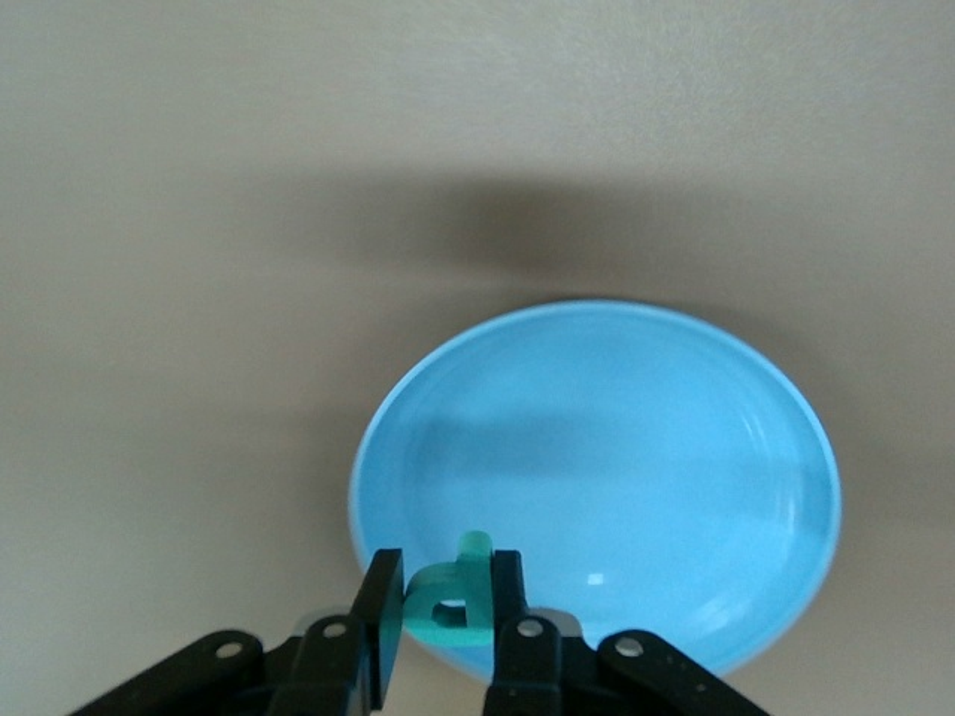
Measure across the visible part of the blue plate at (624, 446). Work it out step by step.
Real size ≈ 18.8 cm
Edge pixels: (389, 394), (835, 547)
Size in pixels = √((835 − 389)² + (547 − 394)²) = 472 px
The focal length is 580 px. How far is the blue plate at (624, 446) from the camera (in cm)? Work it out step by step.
Depth = focal length × real size / size in pixels = 580 × 18.8 / 472 = 23.1 cm
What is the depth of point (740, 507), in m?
0.247
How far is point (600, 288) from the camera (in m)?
0.227
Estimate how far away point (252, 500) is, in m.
0.281
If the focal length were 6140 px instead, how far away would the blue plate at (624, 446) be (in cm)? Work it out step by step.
Depth = focal length × real size / size in pixels = 6140 × 18.8 / 472 = 244.6 cm
